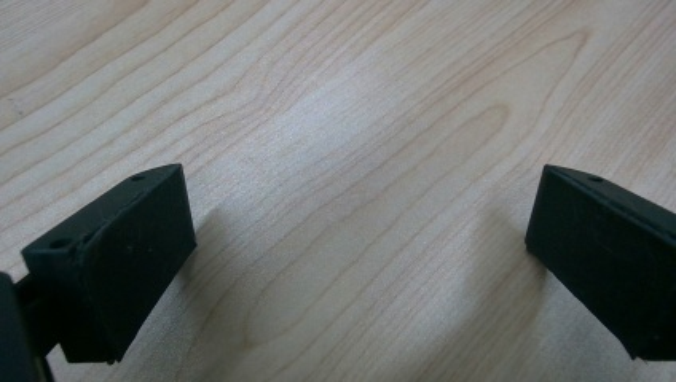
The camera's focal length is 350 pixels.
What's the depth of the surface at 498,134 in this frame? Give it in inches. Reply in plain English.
The range from the camera to the surface at 498,134 is 4.3 in.

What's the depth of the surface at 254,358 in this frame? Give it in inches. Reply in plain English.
The depth at the surface at 254,358 is 3.3 in.

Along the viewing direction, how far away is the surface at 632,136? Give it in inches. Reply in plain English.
The surface at 632,136 appears at a camera distance of 4.3 in.

